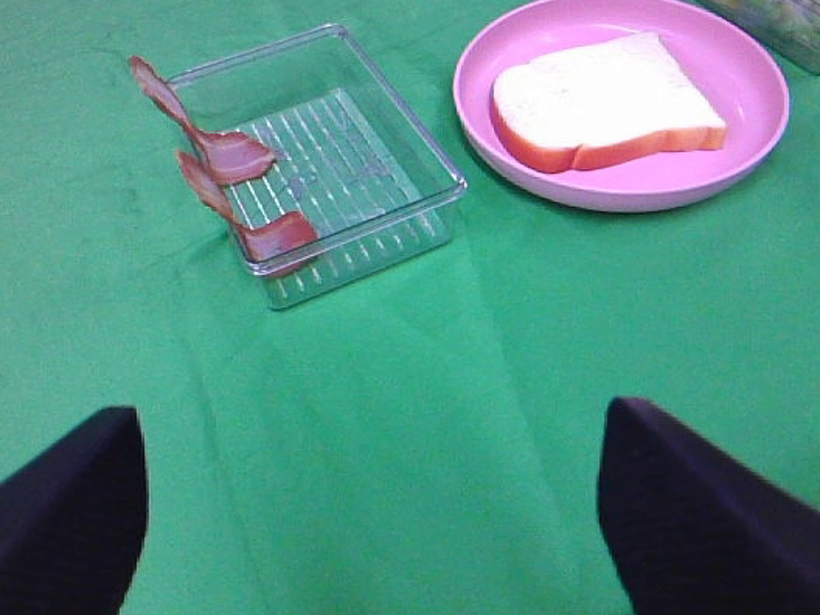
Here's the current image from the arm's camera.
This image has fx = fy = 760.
Query: How far must you still advance to be level with the bread slice at 606,103?
Result: Approximately 39.8 cm.
Query: Looking at the image, how far left or right of the fingertips is the bread slice at 606,103?
Result: 15.9 cm right.
